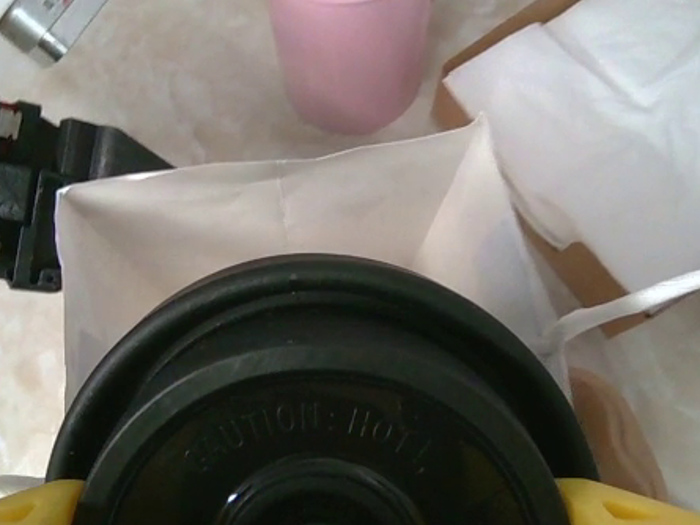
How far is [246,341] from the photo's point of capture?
0.09 metres

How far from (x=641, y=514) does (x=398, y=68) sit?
36.9 centimetres

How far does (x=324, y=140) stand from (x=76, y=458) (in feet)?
1.27

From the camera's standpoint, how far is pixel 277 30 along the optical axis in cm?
39.3

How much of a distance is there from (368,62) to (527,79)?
10.8 cm

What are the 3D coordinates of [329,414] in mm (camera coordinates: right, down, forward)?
(-3, 22, 88)

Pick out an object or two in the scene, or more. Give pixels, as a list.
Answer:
- paper bag (285, 219)

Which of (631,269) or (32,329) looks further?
(32,329)

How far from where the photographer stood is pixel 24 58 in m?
0.49

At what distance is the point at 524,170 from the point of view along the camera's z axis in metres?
0.40

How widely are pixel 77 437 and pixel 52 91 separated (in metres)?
0.46

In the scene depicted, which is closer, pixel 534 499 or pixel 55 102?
pixel 534 499

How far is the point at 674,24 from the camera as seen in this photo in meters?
0.44

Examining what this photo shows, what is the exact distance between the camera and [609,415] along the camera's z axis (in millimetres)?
331

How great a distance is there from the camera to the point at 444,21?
0.49 metres

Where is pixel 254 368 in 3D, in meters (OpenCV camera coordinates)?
(-0.013, 0.014, 0.083)

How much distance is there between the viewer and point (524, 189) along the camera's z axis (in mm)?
401

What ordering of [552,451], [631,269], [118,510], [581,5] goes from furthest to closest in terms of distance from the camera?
[581,5], [631,269], [552,451], [118,510]
